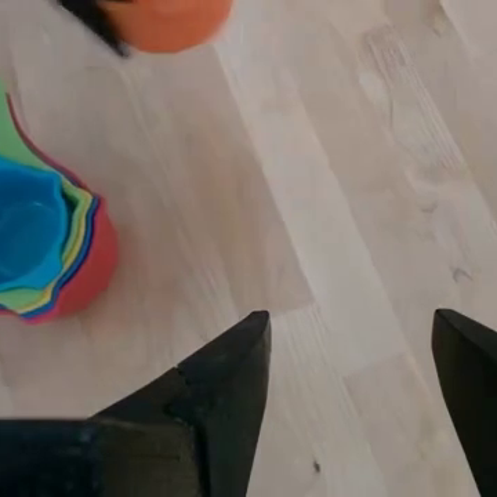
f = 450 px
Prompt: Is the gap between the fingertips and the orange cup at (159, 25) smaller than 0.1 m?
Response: No.

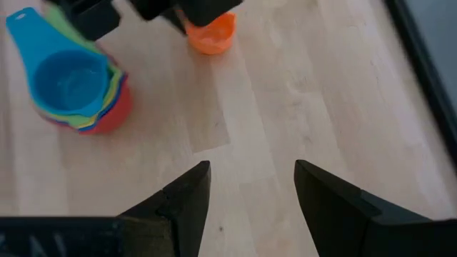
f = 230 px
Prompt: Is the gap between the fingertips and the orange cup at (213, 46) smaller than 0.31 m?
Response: Yes.

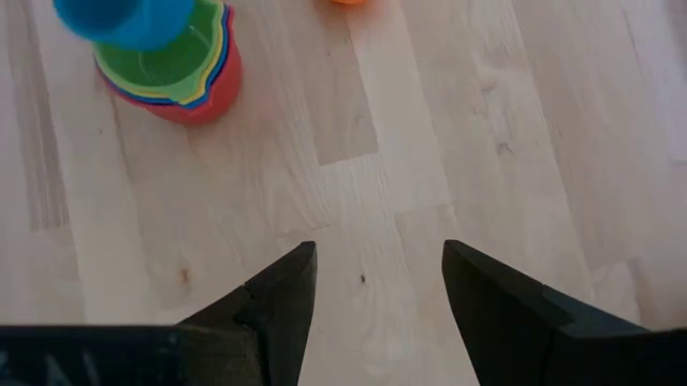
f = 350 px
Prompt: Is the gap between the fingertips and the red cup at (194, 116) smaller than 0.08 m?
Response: No.

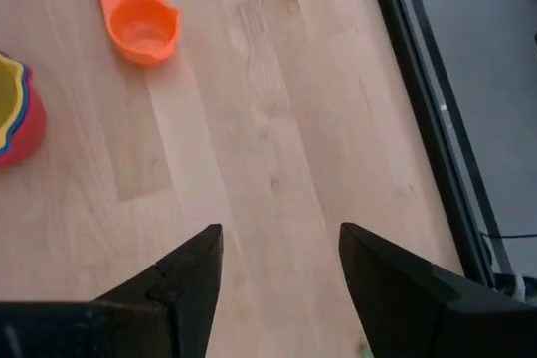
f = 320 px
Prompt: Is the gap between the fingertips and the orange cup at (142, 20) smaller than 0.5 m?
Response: Yes.

